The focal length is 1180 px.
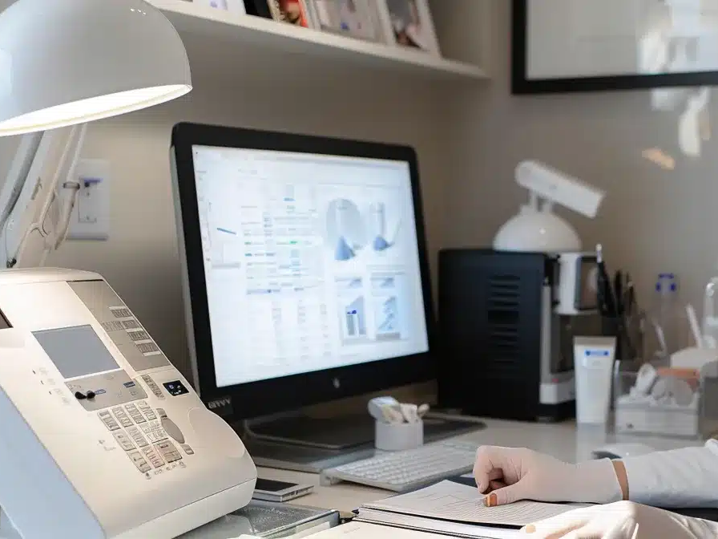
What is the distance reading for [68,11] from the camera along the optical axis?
3.75 ft

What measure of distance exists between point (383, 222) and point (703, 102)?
688mm

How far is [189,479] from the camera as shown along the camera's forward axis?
1263mm

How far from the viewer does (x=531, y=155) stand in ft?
7.87

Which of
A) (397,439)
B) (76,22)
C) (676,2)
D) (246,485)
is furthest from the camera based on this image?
(676,2)

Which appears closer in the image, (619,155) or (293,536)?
(293,536)

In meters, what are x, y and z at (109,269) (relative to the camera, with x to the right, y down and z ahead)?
(-0.36, 0.00, 1.73)

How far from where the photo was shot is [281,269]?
5.73 feet

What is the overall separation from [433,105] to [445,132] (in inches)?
2.5

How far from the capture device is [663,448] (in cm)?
179

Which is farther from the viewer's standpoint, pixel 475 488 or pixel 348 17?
pixel 348 17

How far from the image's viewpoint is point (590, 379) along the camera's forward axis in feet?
6.55

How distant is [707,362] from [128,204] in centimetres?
97

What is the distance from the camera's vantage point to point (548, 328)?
2078 millimetres

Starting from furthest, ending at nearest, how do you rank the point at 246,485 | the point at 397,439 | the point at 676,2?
the point at 676,2, the point at 397,439, the point at 246,485

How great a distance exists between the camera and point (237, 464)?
1.35 metres

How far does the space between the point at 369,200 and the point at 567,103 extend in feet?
2.01

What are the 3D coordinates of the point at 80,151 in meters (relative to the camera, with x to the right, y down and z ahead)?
(-0.38, -0.16, 1.64)

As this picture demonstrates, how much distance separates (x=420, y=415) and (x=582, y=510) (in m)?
0.76

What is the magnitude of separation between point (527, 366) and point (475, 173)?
54cm

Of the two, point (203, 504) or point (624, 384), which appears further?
point (624, 384)

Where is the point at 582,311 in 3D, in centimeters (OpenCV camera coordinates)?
(40, 7, 207)

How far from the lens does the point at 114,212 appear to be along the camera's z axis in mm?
1744
